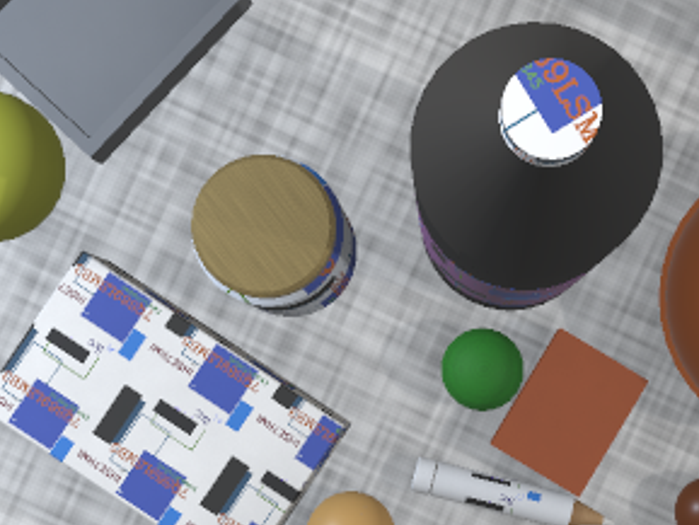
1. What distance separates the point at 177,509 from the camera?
Around 72.2 centimetres.
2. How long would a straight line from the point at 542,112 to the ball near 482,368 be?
Around 28.1 centimetres.
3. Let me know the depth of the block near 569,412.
Around 75.1 centimetres.
